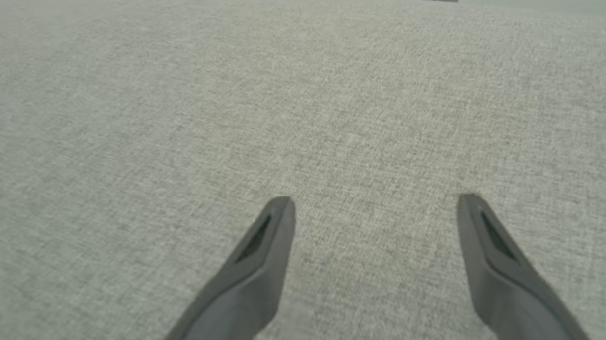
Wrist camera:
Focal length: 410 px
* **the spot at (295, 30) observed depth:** 244 mm.
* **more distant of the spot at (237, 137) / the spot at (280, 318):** The spot at (237, 137).
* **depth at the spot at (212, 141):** 171 mm.
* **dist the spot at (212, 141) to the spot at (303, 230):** 64 mm.
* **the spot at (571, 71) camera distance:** 171 mm.
